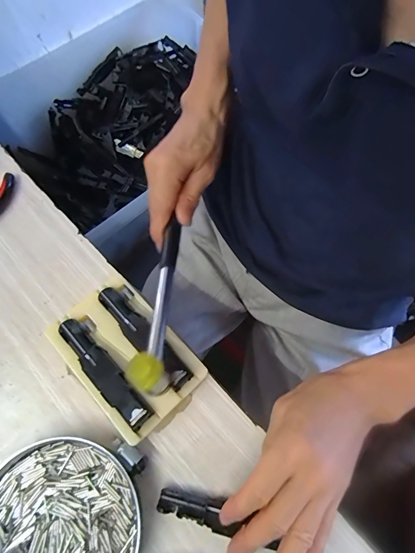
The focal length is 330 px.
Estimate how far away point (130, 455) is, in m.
0.27
